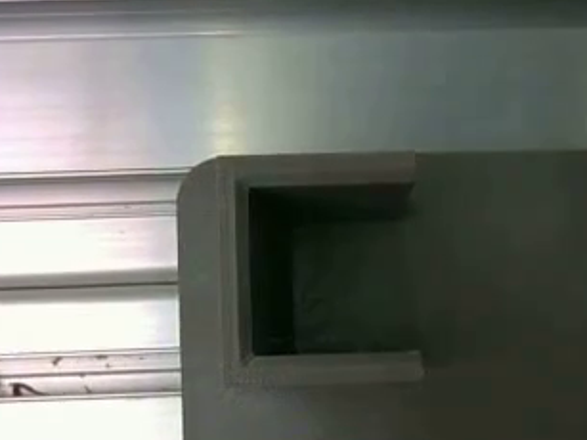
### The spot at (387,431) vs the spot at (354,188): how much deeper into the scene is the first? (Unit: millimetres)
24 mm.

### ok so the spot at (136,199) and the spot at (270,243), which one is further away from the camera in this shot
The spot at (136,199).

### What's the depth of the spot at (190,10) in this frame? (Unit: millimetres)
179 mm.

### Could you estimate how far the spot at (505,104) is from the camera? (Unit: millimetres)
171 mm.

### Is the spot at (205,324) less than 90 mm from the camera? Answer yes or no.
No.

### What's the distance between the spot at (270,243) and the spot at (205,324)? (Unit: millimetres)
28 mm.

